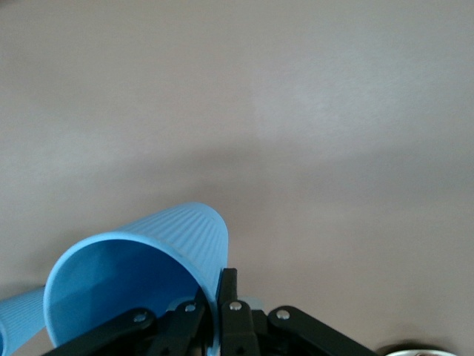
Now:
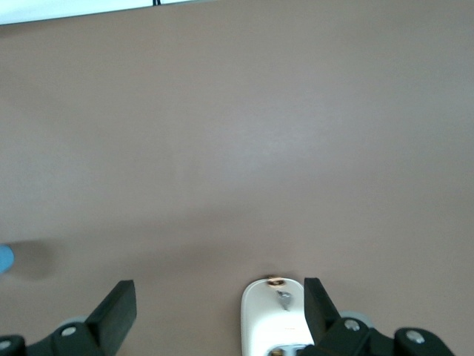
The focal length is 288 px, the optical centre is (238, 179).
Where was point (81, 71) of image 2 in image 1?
[119, 49]
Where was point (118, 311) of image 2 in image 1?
on the gripper
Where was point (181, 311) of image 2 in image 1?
out of view
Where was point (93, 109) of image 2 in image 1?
[141, 107]
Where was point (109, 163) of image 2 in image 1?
[168, 185]
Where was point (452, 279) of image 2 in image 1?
out of view
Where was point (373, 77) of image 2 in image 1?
out of view
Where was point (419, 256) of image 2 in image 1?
out of view
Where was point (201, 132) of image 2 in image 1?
[304, 136]
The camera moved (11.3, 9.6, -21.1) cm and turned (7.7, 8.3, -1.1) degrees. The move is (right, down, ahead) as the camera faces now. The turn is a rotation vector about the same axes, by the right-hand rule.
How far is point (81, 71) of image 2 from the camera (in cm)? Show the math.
In image 1: (119, 49)
Lens distortion: small
Corrected for the turn = (119, 49) rotated by (-7.7, -8.3, 1.1) degrees = (77, 83)
Shift in y = 83 − 71 = 12 px
Pixels from centre = 83 − 179 = -96 px
Depth = (focal length × move down − pixels from centre × move ahead) ÷ shift = (288 × 9.6 − (-96) × (-21.1)) ÷ 12 = (2764.8 − 2025.6) ÷ 12 = 739.2 ÷ 12 = 61.6 cm
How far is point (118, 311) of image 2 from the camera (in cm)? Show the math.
In image 1: it moves with the camera, so can't triangulate
Depth ≈ 12.8 cm
